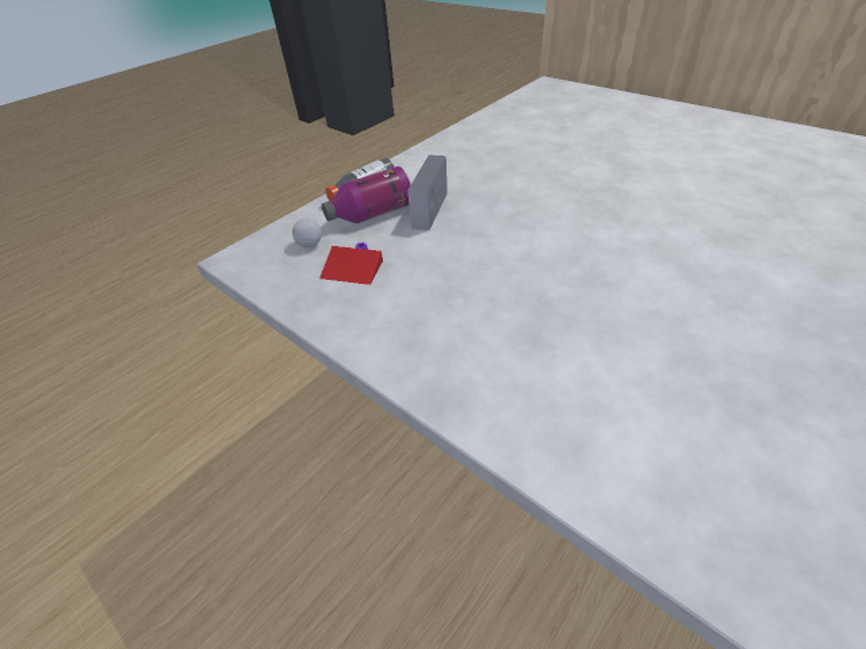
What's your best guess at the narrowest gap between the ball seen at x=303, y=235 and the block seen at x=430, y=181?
roughly 14.3 centimetres

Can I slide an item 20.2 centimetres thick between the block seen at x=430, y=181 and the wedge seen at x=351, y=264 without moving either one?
no

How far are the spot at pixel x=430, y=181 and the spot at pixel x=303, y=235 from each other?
roughly 21.5 centimetres

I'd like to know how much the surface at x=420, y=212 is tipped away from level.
roughly 90°

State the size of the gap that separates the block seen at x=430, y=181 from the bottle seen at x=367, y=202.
roughly 1.1 centimetres

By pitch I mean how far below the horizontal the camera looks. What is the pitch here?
roughly 44°

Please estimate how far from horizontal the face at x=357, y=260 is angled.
roughly 18°

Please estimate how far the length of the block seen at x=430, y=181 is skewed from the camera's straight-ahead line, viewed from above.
roughly 18°

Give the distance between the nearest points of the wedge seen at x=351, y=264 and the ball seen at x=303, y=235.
roughly 3.2 centimetres

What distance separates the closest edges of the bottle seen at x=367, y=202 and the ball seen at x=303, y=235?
roughly 2.1 centimetres

